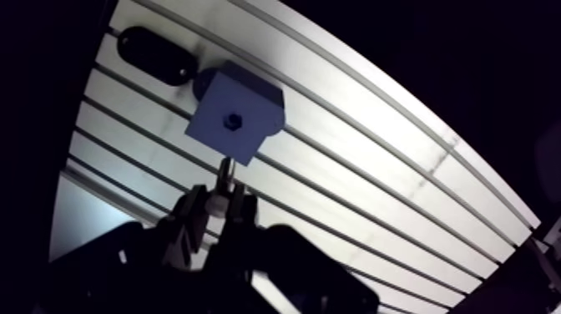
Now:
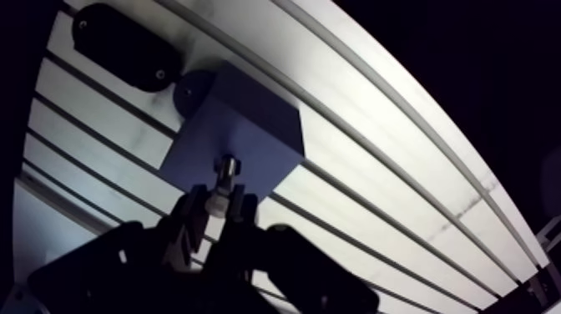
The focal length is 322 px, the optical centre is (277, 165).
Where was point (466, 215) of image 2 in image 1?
[438, 170]
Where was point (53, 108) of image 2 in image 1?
[98, 108]
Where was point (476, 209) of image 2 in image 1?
[445, 164]
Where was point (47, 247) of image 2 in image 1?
[83, 234]
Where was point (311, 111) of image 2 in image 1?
[292, 90]
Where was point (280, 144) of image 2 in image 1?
[267, 103]
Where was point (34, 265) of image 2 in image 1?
hidden
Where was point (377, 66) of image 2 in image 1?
[335, 52]
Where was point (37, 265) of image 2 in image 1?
hidden
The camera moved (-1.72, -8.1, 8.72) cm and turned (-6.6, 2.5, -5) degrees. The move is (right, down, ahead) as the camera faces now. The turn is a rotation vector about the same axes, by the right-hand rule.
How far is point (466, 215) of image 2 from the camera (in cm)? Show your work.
Same point in image 1: (438, 170)
Lens distortion: too large to triangulate
Depth ≈ 33.7 cm
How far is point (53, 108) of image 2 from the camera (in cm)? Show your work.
Same point in image 1: (98, 108)
Lens distortion: too large to triangulate
Depth ≈ 26.1 cm
